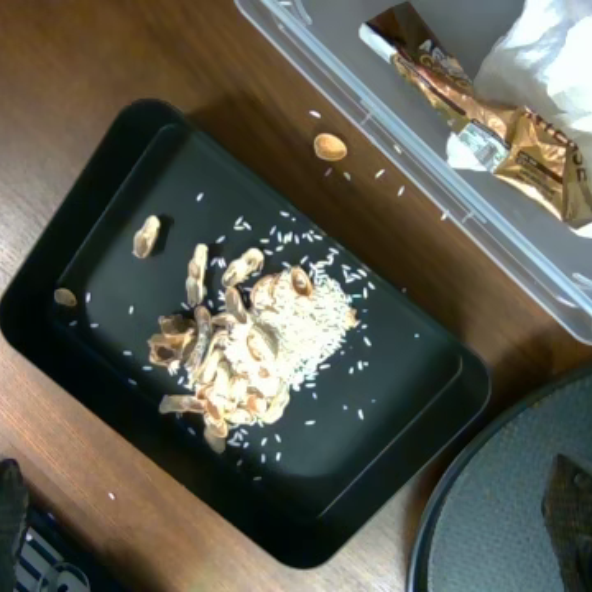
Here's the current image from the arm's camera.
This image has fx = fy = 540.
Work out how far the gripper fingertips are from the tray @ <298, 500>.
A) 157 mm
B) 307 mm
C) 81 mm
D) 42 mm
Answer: B)
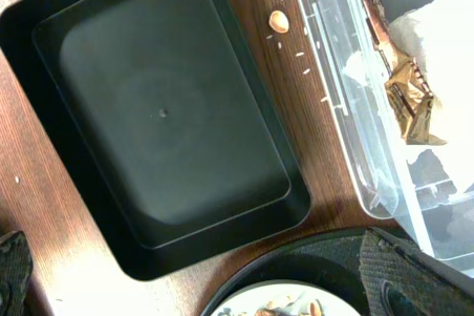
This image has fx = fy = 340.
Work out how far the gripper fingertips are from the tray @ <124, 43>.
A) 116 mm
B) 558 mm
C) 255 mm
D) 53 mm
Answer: C)
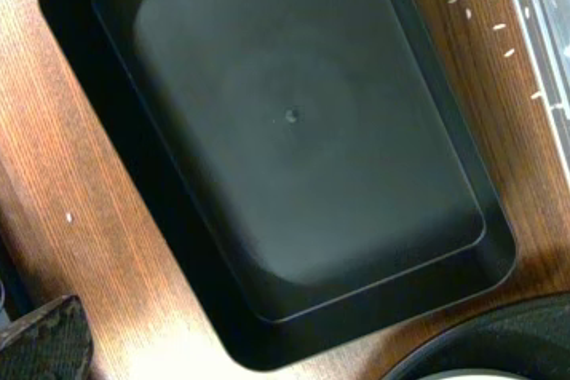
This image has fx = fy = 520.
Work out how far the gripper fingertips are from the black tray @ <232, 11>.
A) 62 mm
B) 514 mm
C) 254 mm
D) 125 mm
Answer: C)
